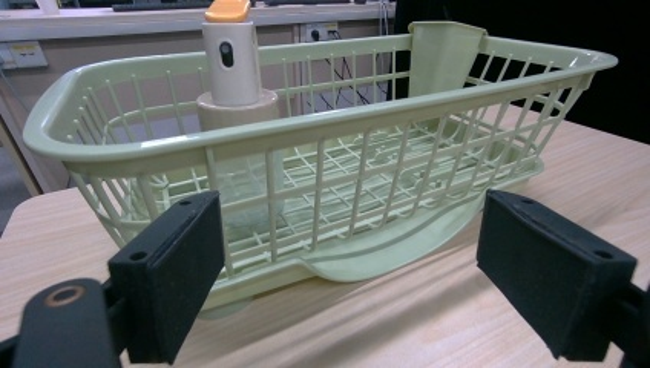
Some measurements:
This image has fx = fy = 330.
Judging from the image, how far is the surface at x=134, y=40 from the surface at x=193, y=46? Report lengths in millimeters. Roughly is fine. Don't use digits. two hundred twenty-one millimetres
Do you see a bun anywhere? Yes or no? no
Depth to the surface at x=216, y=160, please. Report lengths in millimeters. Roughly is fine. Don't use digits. one hundred fifty-eight millimetres
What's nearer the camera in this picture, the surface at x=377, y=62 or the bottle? the bottle
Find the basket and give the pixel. x=307, y=121
